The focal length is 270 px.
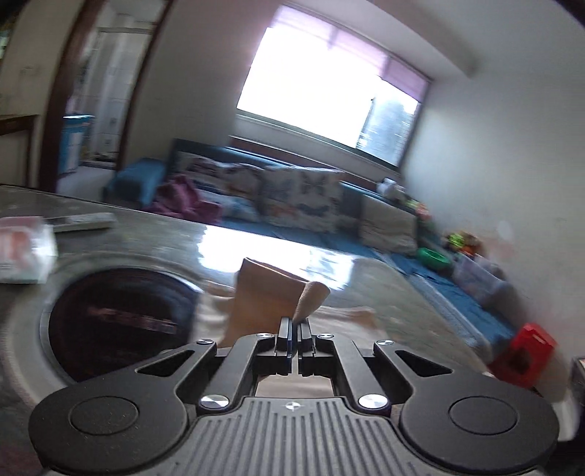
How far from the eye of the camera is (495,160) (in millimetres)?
1806

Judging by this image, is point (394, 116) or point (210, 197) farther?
point (394, 116)

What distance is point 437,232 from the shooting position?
2362 millimetres

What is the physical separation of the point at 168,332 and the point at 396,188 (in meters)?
2.404

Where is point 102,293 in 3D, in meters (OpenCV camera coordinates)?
(-0.249, 0.046, 0.289)

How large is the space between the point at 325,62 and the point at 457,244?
2197mm

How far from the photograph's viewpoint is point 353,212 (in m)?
2.172

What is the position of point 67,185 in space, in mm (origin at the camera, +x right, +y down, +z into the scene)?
(-2260, -721, 1947)

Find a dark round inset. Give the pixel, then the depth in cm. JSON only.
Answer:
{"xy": [117, 322], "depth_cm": 26.2}

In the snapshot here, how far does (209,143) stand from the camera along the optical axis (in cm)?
177.4

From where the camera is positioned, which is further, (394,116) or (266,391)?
(394,116)

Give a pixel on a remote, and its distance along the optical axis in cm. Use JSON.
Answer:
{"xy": [80, 221], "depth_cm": 37.7}

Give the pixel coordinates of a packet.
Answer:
(22, 252)

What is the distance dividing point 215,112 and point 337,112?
57.30 inches

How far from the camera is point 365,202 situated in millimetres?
2153

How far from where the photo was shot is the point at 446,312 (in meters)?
1.430

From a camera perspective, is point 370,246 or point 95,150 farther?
point 95,150

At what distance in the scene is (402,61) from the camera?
2330mm

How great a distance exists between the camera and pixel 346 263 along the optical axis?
652 mm

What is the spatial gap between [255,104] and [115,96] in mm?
2376
